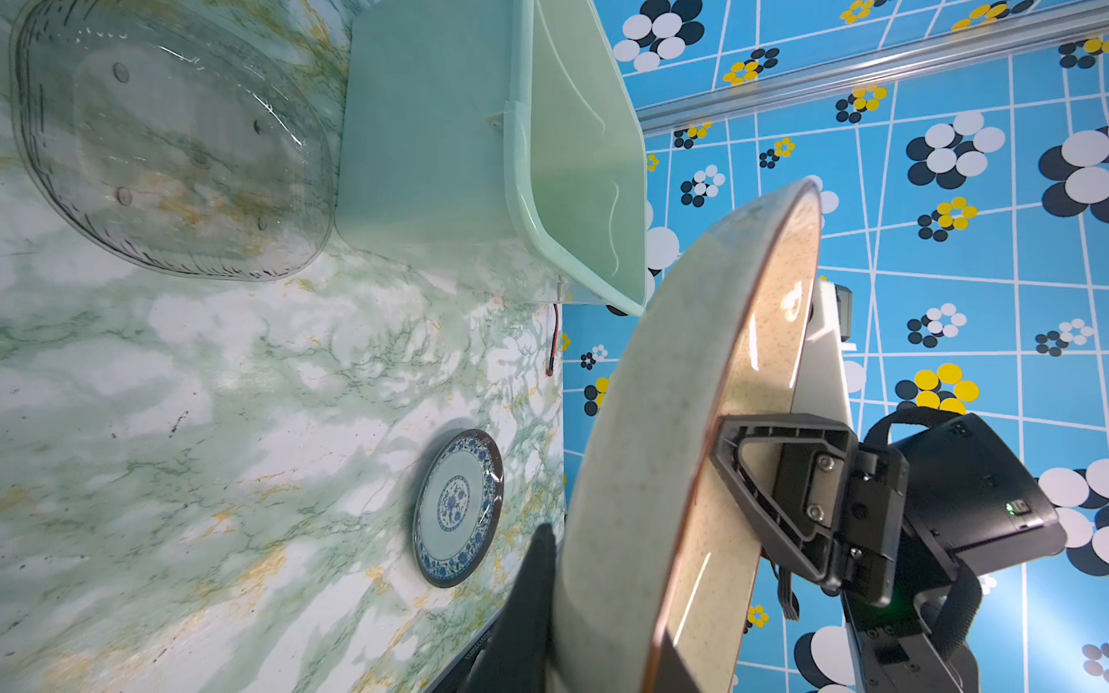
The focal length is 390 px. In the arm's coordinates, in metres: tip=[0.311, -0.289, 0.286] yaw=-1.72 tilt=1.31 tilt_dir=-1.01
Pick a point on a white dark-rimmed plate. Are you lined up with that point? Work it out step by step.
White dark-rimmed plate: at (464, 482)
Where the gripper would land, going straight down: (34, 485)
Error right in the picture: about 0.329 m
Error up in the picture: about -0.045 m
Picture right, in the arm's axes = (cos(yaw), sin(yaw)) = (cos(-1.72), sin(-1.72)) = (-0.149, -0.989)
Picture up, in the arm's axes = (-sin(yaw), cos(yaw)) = (0.989, -0.149)
Move = error right * picture right + error up * picture up = 0.329 * (-0.149, -0.989) + (-0.045) * (0.989, -0.149) = (-0.094, -0.319) m
Goal = tip + move = (0.311, -0.289) + (-0.094, -0.319) = (0.217, -0.608) m
Distance to move = sqrt((-0.094)^2 + (-0.319)^2) = 0.333 m
Lined up (within 0.02 m)? 0.333 >= 0.02, so no
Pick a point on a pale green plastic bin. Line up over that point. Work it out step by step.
Pale green plastic bin: at (494, 160)
Where the gripper would land, going straight down: (34, 485)
Error right in the picture: about 0.094 m
Error up in the picture: about 0.179 m
Picture right, in the arm's axes = (cos(yaw), sin(yaw)) = (cos(-1.72), sin(-1.72)) = (-0.149, -0.989)
Picture up, in the arm's axes = (-sin(yaw), cos(yaw)) = (0.989, -0.149)
Move = error right * picture right + error up * picture up = 0.094 * (-0.149, -0.989) + 0.179 * (0.989, -0.149) = (0.163, -0.120) m
Goal = tip + move = (0.311, -0.289) + (0.163, -0.120) = (0.474, -0.409) m
Distance to move = sqrt(0.163^2 + (-0.120)^2) = 0.202 m
Lined up before moving (within 0.02 m)? 0.202 >= 0.02, so no
